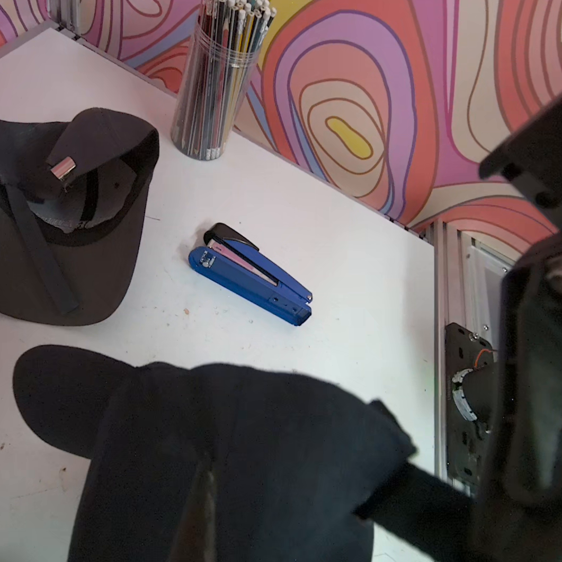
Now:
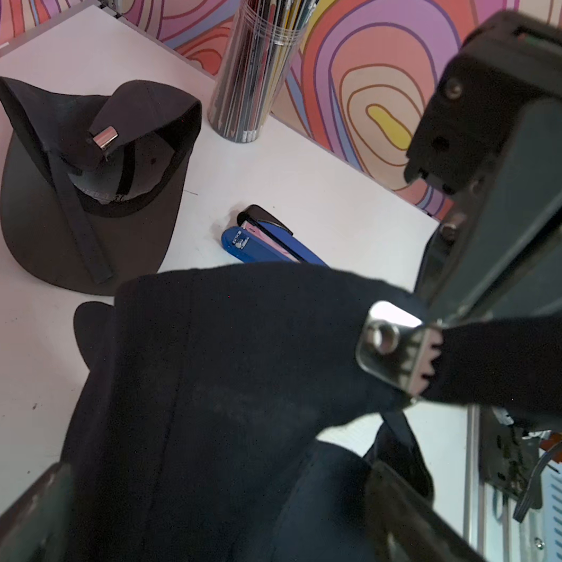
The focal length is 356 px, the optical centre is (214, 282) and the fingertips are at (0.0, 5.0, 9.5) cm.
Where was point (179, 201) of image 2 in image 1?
[142, 226]
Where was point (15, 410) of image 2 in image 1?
out of view
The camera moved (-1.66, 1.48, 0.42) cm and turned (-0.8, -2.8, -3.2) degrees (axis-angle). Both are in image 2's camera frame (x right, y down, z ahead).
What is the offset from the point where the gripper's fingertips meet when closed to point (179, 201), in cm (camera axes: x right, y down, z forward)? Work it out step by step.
In image 1: (142, 226)
Lens distortion: small
Without the rotation = (142, 226) rotated by (0.8, 2.8, 3.2) degrees = (163, 218)
Disparity in y = 218 - 201 = 17 px
Pixels from centre = 218 - 282 = -64 px
Depth = (focal length * move down - pixels from centre * move ahead) / disparity = (356 * 1.48 - (-64) * 0.42) / 17 = (526.88 - (-26.88)) / 17 = 553.76 / 17 = 32.6 cm
Right of the camera: about -3.2 cm
Down from the camera: about -7.0 cm
From the fingertips = (right, down, depth) - fingertips = (-3.2, -7.0, 32.6) - (0.0, 5.0, 9.5) = (-3.2, -12.0, 23.1) cm
If I closed now, would that point be between the fingertips? no
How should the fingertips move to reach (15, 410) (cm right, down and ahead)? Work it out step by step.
In image 1: out of view, so can't triangulate
Estimated depth: about 28.9 cm
Right of the camera: about -16.3 cm
Down from the camera: about 9.8 cm
From the fingertips = (right, down, depth) - fingertips = (-16.3, 9.8, 28.9) - (0.0, 5.0, 9.5) = (-16.3, 4.8, 19.4) cm
If I closed now, would that point be between the fingertips? no
